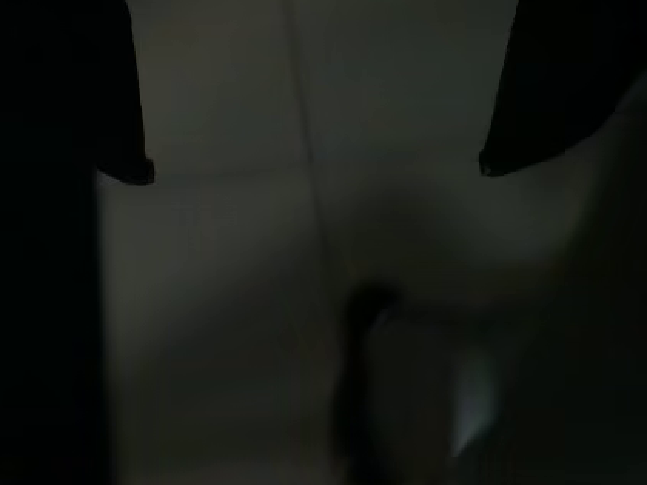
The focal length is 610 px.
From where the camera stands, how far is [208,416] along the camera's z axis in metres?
0.57

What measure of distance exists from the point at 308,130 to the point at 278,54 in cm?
9.4

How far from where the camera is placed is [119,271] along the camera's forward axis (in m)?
0.59

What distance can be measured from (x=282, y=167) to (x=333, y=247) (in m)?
0.10

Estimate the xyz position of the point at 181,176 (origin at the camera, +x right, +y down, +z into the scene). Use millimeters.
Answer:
(-148, -69, 626)

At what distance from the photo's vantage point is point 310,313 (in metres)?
0.60

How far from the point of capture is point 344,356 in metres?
0.57

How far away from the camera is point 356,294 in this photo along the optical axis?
591mm

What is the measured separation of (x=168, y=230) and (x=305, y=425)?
23.5cm

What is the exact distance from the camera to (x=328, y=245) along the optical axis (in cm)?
61.6

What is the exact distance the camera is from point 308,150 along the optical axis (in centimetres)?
64.0

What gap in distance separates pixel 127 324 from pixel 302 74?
0.32 meters

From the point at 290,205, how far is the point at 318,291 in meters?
0.09

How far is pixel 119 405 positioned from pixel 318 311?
0.21m

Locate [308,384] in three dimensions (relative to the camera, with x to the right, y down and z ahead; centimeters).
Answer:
(-1.4, 13.2, 57.1)

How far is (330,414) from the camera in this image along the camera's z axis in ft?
1.84

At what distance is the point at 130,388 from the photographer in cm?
57.0

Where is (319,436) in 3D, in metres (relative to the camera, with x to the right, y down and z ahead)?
(-0.004, 0.177, 0.558)
